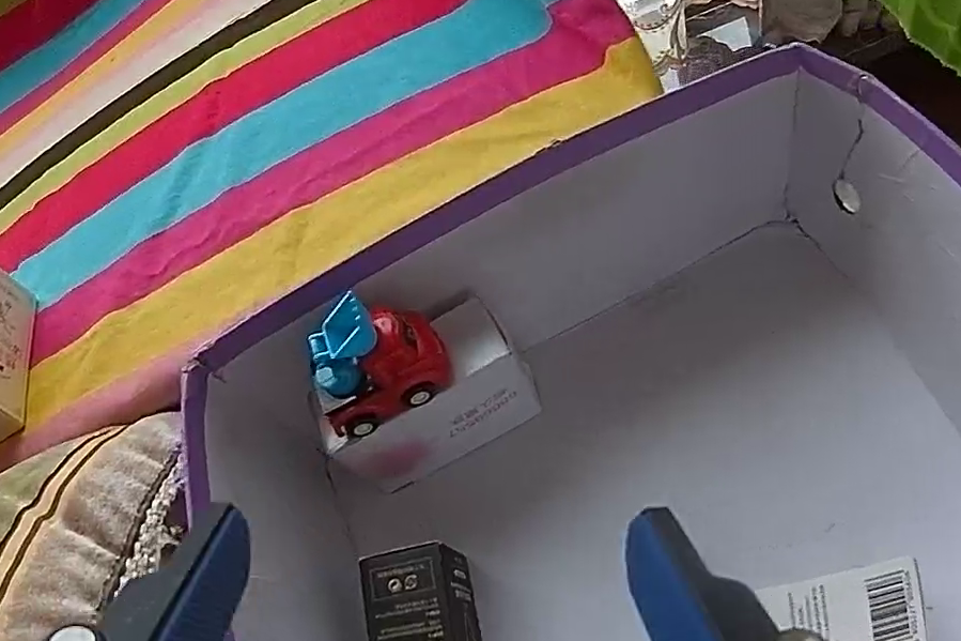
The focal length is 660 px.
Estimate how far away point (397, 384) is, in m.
0.250
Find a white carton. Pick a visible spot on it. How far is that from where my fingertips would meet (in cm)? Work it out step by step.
Where the fingertips would meet: at (445, 519), depth: about 12.9 cm
White carton: at (492, 393), depth: about 27.4 cm
Forward = object depth - fingertip depth = 27.4 - 12.9 = 14.5 cm
Right of the fingertips: about 2.1 cm
Down from the fingertips: about -1.3 cm
Distance = sqrt(forward^2 + right^2 + down^2) = sqrt(14.5^2 + 2.1^2 + (-1.3)^2) = 14.7 cm
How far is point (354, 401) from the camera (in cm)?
25.3
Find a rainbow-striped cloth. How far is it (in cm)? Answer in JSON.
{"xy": [320, 21], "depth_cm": 39.1}
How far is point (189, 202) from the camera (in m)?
0.336
